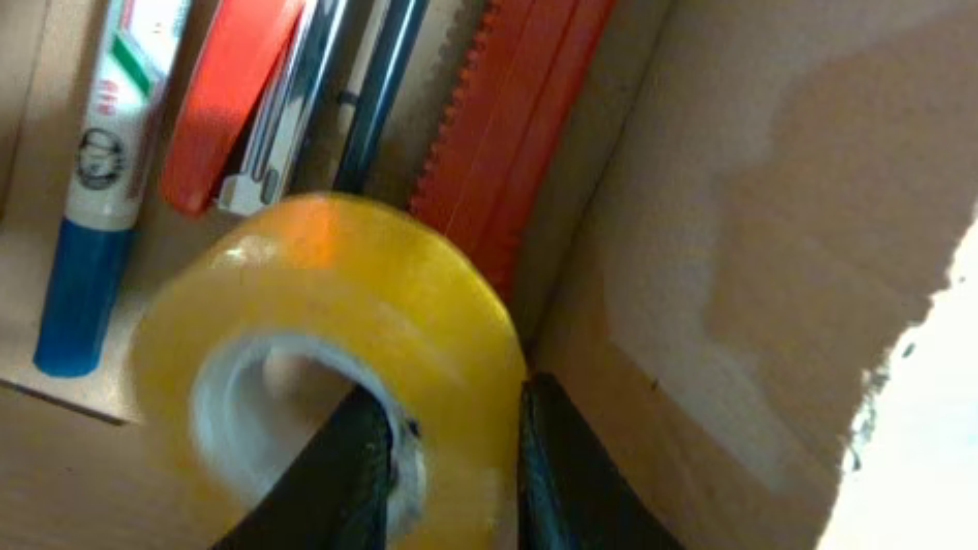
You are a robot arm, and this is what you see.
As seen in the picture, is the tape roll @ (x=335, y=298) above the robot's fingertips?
Yes.
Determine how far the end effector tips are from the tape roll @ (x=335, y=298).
It's 0.9in.
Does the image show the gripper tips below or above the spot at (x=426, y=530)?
The gripper tips appear above the spot at (x=426, y=530) in the image.
